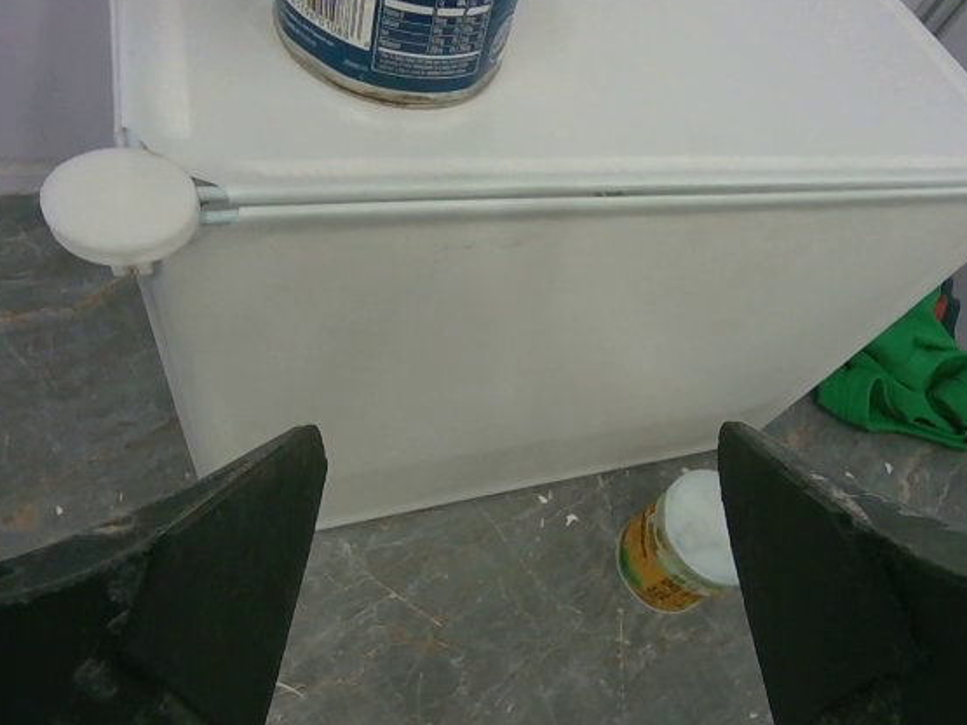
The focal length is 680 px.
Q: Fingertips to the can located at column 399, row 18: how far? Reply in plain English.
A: 0.140 m, roughly.
